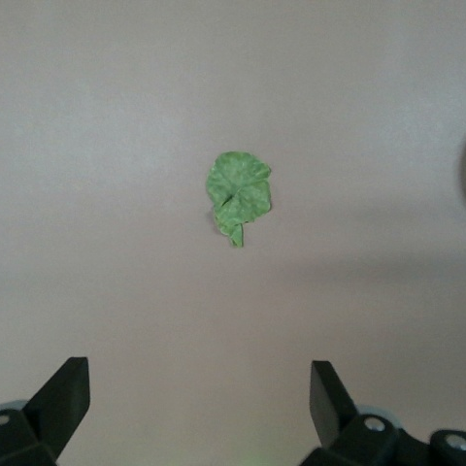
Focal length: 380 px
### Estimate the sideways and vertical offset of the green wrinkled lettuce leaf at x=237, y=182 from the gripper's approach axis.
Right: 3.0cm and up: 11.0cm.

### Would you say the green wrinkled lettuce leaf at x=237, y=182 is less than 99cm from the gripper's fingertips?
Yes.

